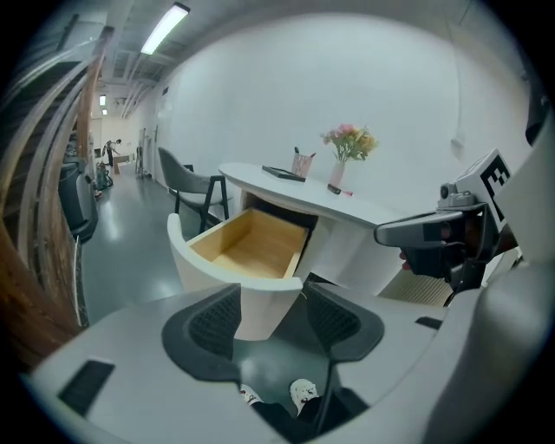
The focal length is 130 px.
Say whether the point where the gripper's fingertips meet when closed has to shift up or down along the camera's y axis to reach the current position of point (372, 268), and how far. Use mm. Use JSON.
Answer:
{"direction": "down", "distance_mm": 290}

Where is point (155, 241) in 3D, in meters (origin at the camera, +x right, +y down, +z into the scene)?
(-1.141, 0.210, 0.970)

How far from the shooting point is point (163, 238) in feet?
3.37

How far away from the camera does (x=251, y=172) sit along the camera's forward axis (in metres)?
0.40

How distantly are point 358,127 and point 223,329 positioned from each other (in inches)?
29.13

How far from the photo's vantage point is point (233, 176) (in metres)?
0.30

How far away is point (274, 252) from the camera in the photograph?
0.44 meters

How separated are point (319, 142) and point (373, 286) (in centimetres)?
108.5

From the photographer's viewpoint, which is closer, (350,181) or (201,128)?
(350,181)

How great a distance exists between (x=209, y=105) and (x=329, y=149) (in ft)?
4.47

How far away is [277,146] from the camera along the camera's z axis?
86.3 centimetres

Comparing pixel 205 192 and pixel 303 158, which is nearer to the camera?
pixel 303 158

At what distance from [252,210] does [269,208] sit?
2.66 inches

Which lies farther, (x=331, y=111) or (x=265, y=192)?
(x=331, y=111)

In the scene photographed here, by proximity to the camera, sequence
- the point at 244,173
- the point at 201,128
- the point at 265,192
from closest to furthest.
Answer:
the point at 265,192, the point at 244,173, the point at 201,128

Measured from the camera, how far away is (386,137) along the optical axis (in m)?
0.54

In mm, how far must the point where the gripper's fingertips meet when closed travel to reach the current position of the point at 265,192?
190

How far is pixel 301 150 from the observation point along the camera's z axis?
799 millimetres

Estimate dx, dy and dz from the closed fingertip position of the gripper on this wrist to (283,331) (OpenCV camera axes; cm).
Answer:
(3.1, 64.0, 55.2)

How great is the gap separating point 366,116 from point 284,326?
136.6cm

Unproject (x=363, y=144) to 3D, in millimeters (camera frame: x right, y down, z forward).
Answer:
(387, -334, 475)

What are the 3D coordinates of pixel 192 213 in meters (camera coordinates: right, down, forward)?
(-1.095, -0.072, 1.547)

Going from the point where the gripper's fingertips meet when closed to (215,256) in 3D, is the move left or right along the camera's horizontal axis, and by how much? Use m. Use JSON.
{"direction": "left", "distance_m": 0.181}

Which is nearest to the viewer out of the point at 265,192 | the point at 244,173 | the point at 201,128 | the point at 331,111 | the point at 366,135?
the point at 265,192

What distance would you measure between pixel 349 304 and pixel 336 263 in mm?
953

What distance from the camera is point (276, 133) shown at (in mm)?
843

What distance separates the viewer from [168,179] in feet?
2.32
